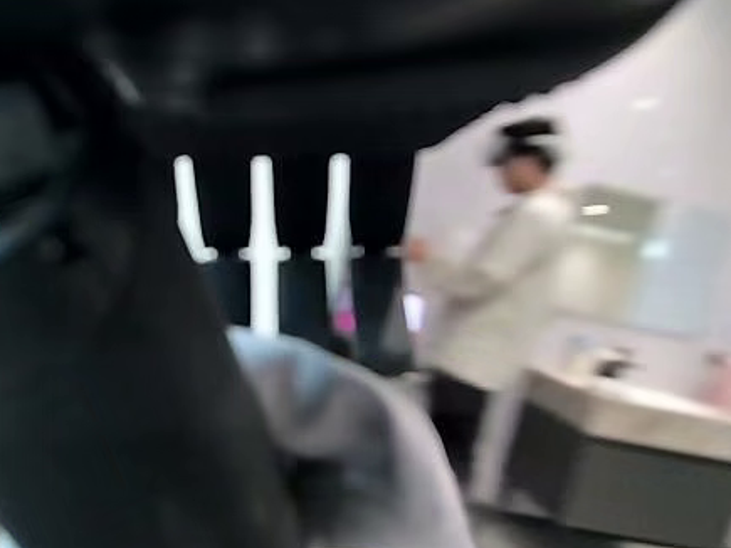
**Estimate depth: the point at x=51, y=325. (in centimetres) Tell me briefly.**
Roughly 5.5 centimeters.

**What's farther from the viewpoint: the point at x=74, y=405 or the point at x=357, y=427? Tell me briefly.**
Probably the point at x=357, y=427.

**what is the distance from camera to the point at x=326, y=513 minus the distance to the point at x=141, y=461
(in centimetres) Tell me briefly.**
3.1 centimeters behind.

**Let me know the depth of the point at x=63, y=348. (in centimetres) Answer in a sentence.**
It's about 5.6 centimeters away.

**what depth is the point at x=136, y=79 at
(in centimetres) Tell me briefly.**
5.7 centimeters, roughly.

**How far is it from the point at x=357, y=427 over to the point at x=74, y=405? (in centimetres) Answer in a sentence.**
I get 5.2 centimeters.

